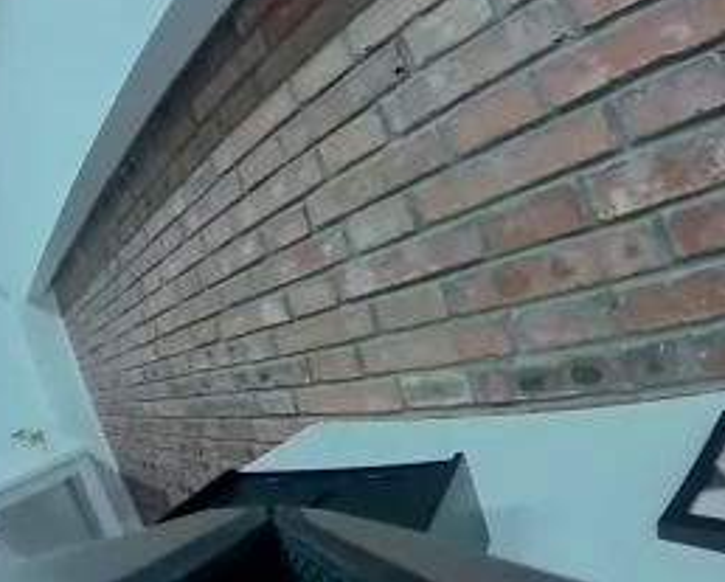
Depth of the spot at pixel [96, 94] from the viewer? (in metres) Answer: 0.679 metres
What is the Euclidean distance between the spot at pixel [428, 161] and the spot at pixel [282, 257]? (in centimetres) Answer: 29.7 centimetres
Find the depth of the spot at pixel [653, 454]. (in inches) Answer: 12.5 inches
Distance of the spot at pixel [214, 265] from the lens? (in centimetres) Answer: 81.1 centimetres
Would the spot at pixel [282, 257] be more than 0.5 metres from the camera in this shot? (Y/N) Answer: Y
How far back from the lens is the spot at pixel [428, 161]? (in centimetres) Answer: 49.8 centimetres
